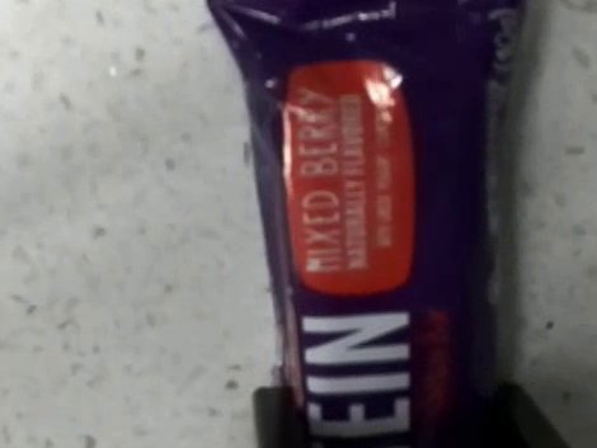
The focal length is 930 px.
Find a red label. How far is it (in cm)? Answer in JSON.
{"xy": [346, 144], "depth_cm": 13.4}
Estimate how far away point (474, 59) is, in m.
0.13
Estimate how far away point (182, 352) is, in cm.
17.3
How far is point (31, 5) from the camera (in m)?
0.15
